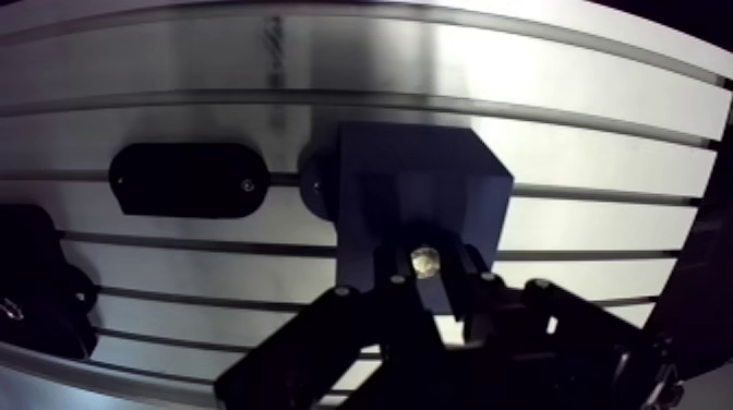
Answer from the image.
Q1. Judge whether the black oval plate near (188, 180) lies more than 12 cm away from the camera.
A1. yes

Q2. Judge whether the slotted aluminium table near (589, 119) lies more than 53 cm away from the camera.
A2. no

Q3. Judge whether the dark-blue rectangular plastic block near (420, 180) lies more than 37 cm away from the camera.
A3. no

